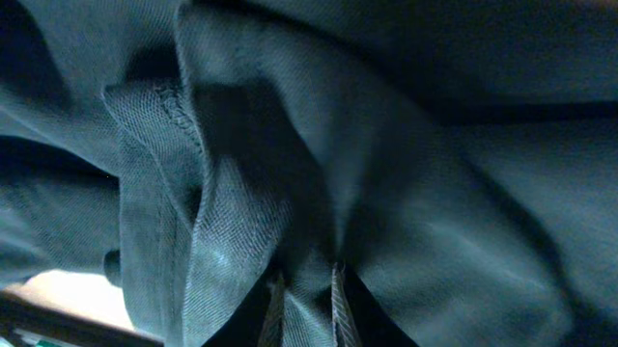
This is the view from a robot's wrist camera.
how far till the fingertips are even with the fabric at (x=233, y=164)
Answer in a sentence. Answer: The fingertips would come level with the fabric at (x=233, y=164) after a forward move of 1.5 cm.
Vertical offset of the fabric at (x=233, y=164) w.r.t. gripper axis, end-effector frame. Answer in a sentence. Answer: In the tool frame, the fabric at (x=233, y=164)'s up/down displacement from the approach line is 3.4 cm up.
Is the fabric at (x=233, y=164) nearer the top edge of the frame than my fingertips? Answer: Yes.
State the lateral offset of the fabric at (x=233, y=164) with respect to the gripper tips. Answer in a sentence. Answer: The lateral shift required before the jaws line up with the fabric at (x=233, y=164) is 2.2 cm left.
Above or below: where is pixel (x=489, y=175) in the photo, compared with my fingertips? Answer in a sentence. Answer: In the photo, pixel (x=489, y=175) is above the fingertips.
